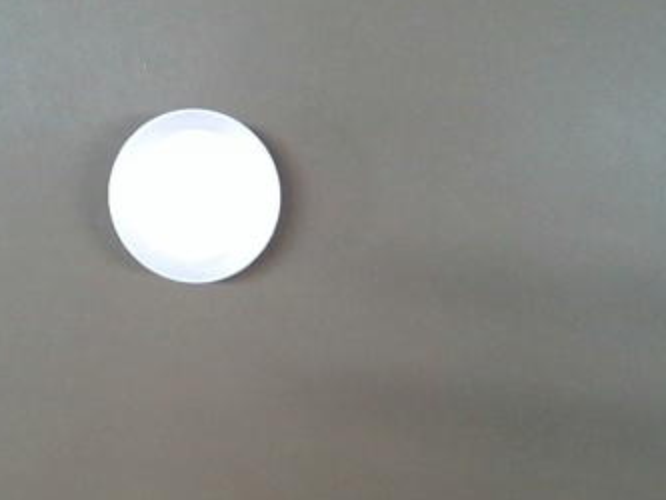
<question>Work out how far point <125, 445> is from the camera's viewpoint. Answer in centimetres. Tell me briefly.</question>
<answer>Looks like 59.3 cm.</answer>
<question>Are the camera and point <137, 313> less than 77 cm apart?</question>
<answer>Yes</answer>
<question>What's the depth to point <605, 39>? Answer in centimetres. Answer in a sentence.</question>
<answer>Point <605, 39> sits about 59.2 cm away.</answer>
<question>how far away is point <339, 405> from the camera in this shot
Answer in centimetres. Answer in a sentence.</question>
<answer>That's 60.4 cm.</answer>
<question>Is the separation between point <491, 487> and the camera under 39 cm?</question>
<answer>No</answer>
<question>Determine the distance from point <137, 313> to point <125, 445>. Answer in centimetres. Answer in a sentence.</question>
<answer>I get 10.8 cm.</answer>
